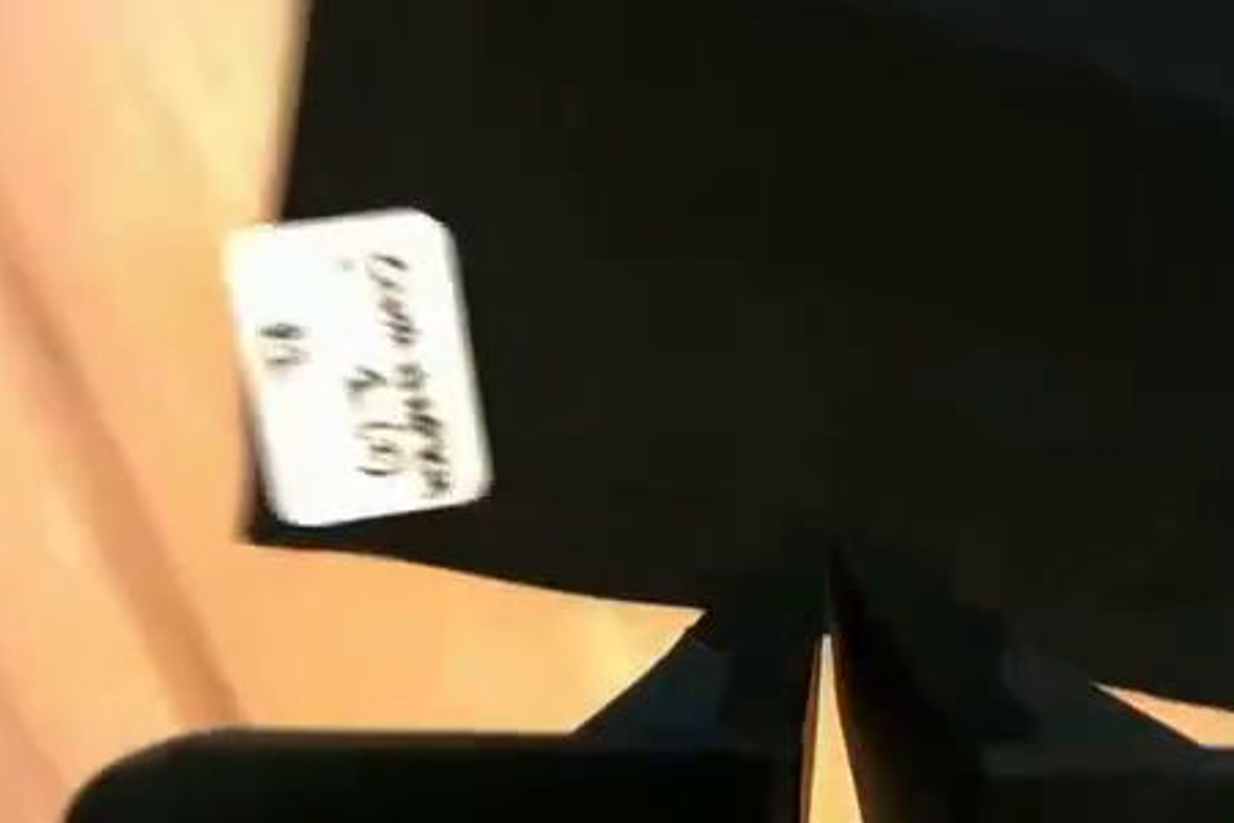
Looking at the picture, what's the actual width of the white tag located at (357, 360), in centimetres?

4.0 cm

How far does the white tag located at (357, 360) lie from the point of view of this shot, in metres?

0.153 m

